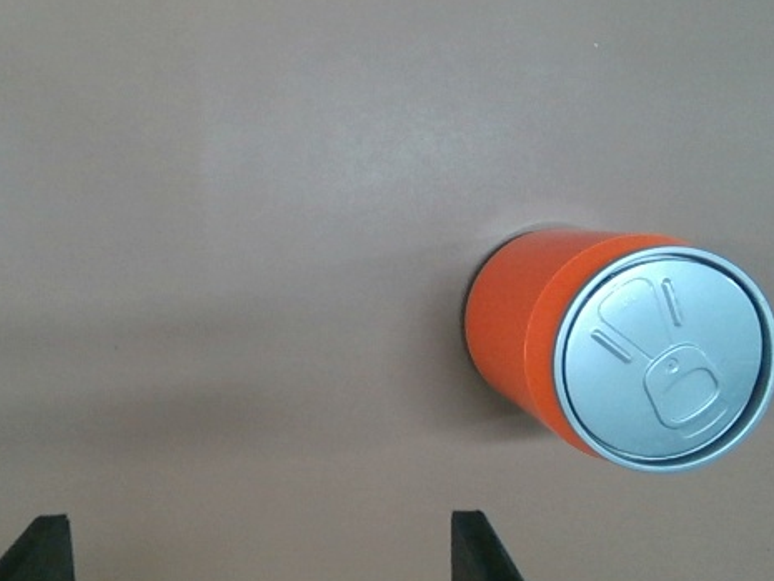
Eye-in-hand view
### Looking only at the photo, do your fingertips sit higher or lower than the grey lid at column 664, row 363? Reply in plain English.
In the photo, the fingertips appear lower than the grey lid at column 664, row 363.

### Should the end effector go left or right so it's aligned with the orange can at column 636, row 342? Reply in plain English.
Measured against the claw, the orange can at column 636, row 342 lies right.

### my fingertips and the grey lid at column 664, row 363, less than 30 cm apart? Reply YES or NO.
NO

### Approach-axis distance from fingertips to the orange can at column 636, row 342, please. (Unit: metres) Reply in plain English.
The approach-axis offset between the TCP and the orange can at column 636, row 342 is 0.298 m.

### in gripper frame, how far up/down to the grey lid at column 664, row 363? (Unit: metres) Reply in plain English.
The up/down offset of the grey lid at column 664, row 363 from the tool axis, in the gripper's own frame, is 0.031 m down.

